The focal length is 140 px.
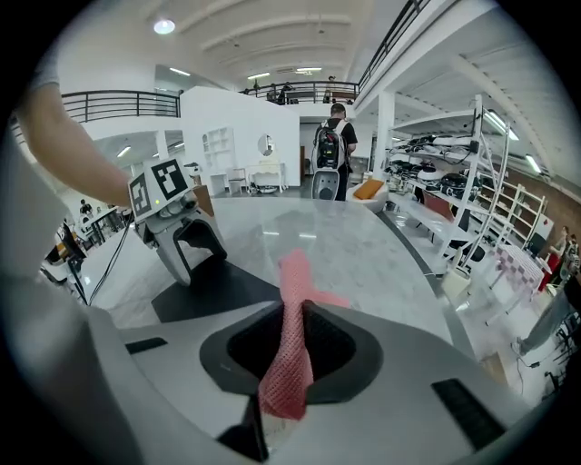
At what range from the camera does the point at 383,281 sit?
0.673 ft

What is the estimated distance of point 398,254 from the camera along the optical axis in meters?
0.262

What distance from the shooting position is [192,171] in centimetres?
345.0

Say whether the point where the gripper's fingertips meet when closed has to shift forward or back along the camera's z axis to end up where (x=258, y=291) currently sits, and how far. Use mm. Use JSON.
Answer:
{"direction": "forward", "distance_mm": 82}

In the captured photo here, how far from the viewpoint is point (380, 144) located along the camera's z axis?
2199 millimetres

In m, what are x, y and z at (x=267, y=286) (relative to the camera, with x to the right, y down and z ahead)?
(-0.039, 0.078, 0.195)

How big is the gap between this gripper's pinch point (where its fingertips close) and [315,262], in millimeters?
158

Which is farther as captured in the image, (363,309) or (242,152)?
(242,152)

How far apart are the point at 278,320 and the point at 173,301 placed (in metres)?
0.195

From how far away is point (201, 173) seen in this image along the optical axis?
3660 millimetres

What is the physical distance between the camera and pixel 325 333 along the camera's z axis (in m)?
0.071

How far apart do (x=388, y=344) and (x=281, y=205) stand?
51.6cm

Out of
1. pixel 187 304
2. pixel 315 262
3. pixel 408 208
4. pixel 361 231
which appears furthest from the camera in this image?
pixel 408 208

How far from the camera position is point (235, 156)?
11.492 ft

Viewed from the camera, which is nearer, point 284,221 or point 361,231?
point 361,231

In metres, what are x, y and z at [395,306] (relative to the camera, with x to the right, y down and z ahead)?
(0.152, 0.108, 0.163)

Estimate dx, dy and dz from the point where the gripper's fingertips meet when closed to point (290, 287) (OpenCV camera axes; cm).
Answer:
(0.4, -0.9, 0.3)

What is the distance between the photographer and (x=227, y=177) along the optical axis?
142.87 inches

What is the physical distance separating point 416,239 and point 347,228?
2.179 meters

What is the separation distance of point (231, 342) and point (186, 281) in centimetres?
16.9

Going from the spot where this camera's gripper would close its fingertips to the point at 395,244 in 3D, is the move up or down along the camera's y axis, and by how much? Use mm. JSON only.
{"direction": "up", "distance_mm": 27}

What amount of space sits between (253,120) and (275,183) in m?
1.924

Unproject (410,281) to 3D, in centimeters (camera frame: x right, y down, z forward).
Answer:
(21.2, 8.6, 19.6)

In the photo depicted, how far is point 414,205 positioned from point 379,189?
2.259ft

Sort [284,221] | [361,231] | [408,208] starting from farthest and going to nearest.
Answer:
[408,208]
[284,221]
[361,231]

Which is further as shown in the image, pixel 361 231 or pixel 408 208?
pixel 408 208

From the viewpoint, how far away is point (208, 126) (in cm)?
303.1
